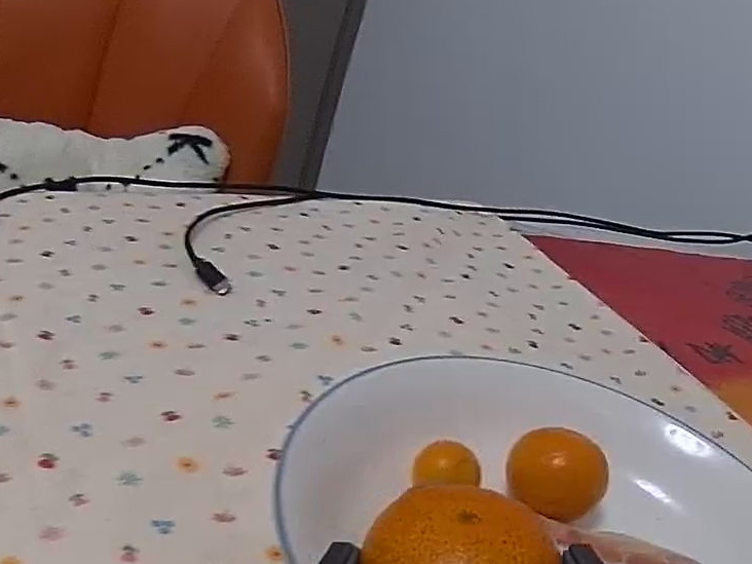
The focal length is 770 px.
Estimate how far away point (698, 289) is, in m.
0.667
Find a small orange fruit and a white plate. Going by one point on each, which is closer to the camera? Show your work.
Small orange fruit: pixel (555, 471), depth ≈ 27.7 cm
White plate: pixel (680, 489), depth ≈ 31.3 cm
Compare the depths: 27.7 < 31.3
Answer: small orange fruit
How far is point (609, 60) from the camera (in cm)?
112.7
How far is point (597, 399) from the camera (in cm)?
32.8
